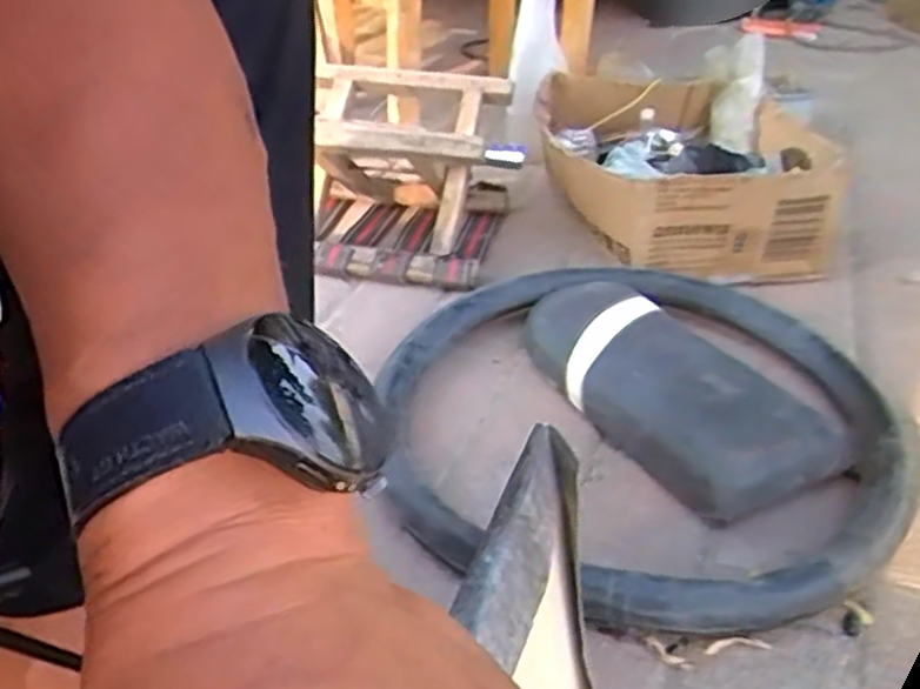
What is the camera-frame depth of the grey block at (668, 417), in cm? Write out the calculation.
Opposite edges: (531, 307), (804, 489)
Physical span across the line of sight ≈ 28.2 cm
Span in pixels = sqrt((804 - 531)^2 + (489 - 307)^2) = 328 px
Focal length ≈ 880 px
Distance = focal length * physical span / span in pixels = 880 * 28.2 / 328 = 75.7 cm
